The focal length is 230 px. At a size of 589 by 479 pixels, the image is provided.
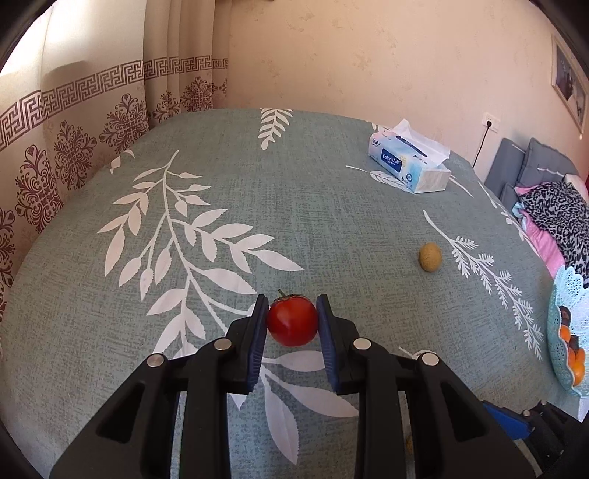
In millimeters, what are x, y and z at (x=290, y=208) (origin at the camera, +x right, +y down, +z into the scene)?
(-2, -37, 235)

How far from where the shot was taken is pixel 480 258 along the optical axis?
0.22 meters

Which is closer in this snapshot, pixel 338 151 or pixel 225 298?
pixel 225 298

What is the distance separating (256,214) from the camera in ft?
0.73

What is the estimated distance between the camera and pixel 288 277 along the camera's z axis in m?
0.18

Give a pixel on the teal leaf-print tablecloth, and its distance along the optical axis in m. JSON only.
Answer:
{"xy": [228, 206], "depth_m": 0.226}

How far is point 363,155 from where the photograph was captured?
36.1cm

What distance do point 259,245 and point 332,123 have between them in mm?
338

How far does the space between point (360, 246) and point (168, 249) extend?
0.582 feet

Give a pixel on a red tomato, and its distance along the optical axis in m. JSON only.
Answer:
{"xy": [293, 324], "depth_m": 0.107}

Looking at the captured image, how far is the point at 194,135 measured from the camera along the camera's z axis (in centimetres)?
34.5

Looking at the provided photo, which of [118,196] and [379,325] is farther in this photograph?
[118,196]

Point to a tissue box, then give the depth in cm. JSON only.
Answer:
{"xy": [409, 162], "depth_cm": 28.2}

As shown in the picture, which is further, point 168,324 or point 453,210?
point 453,210

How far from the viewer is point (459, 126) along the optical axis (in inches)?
35.72

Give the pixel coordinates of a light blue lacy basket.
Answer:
(560, 354)

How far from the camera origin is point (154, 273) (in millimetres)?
162

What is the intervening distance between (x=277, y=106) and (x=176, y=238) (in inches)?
38.19

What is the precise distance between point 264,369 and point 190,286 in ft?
0.27

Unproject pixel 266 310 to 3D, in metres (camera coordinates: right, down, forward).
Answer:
(-0.013, 0.035, 0.113)

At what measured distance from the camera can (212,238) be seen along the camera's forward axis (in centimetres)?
19.6
